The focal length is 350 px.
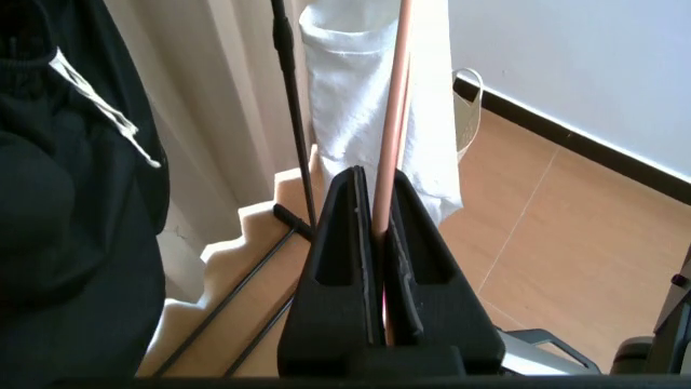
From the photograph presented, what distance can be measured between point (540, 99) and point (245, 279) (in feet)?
4.686

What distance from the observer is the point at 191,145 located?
2.862 ft

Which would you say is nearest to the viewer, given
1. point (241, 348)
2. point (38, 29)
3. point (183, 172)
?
point (38, 29)

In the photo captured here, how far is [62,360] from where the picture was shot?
0.353 m

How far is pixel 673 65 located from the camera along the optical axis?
3.742 feet

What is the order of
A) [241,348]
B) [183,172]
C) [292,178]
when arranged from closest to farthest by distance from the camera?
1. [183,172]
2. [241,348]
3. [292,178]

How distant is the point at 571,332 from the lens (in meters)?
1.133

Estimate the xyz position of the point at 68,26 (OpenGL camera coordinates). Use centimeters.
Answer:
(-33.1, 20.7, -43.5)

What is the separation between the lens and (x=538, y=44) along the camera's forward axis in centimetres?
138.3

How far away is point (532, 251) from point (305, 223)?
2.790 ft

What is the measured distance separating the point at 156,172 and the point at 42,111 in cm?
21.0

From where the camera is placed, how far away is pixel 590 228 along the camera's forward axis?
4.408 feet

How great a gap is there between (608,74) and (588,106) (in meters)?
0.151

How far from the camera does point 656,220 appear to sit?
1.354 metres

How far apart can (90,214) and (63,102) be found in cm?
13.0

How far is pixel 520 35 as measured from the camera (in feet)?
4.605

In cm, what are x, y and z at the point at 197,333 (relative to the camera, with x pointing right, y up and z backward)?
(-45.4, -44.5, -113.6)

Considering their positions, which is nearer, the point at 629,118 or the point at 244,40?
the point at 244,40

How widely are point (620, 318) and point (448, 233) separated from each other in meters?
0.611

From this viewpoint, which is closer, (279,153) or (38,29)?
(38,29)

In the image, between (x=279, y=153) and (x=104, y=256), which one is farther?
(x=279, y=153)

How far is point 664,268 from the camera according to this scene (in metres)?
1.247

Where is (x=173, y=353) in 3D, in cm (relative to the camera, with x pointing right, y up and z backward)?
(-51.8, -49.9, -110.7)
